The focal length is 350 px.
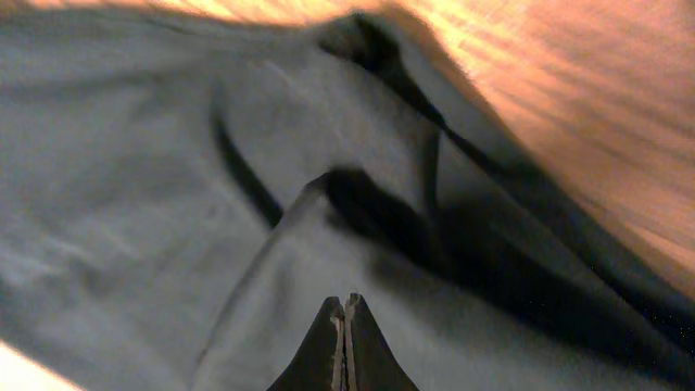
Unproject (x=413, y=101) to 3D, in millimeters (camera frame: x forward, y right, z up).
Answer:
(137, 27, 36)

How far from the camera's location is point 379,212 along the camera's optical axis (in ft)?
0.481

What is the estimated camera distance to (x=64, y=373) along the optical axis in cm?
22.7

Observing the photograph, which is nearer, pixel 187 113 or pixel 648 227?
pixel 648 227

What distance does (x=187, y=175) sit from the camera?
0.176 m

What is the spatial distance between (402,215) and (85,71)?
186mm

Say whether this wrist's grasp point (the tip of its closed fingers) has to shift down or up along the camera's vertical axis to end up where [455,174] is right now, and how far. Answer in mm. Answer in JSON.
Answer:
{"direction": "up", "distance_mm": 42}

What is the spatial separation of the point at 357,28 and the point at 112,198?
0.160 meters

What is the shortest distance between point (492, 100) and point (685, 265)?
0.084 m

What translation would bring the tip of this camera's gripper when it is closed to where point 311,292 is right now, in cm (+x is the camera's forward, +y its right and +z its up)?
(6.1, -1.4, -0.9)

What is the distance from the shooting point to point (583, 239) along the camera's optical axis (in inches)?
4.91

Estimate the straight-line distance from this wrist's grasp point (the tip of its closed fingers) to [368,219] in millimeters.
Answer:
59

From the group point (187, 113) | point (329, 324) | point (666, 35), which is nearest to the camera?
point (329, 324)

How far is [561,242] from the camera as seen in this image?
0.418ft

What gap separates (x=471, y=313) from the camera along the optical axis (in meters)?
0.136

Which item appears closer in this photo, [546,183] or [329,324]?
[329,324]

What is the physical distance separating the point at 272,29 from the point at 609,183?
0.144 m

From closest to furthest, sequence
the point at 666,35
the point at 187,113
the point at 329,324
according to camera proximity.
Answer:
the point at 329,324 → the point at 666,35 → the point at 187,113

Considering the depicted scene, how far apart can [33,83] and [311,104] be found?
177 millimetres

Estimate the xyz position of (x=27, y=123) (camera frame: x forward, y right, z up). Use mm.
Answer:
(208, -189, 42)

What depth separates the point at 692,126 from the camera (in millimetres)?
111

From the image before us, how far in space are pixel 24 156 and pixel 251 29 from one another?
0.565ft

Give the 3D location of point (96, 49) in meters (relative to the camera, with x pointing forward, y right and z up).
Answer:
(0.184, -0.131, 0.077)

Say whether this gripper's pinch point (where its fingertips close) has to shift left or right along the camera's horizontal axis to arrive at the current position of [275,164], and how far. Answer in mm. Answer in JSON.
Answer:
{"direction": "left", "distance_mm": 31}

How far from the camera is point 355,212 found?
14.8 cm

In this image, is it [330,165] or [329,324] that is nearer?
[329,324]

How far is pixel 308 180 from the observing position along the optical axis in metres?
0.156
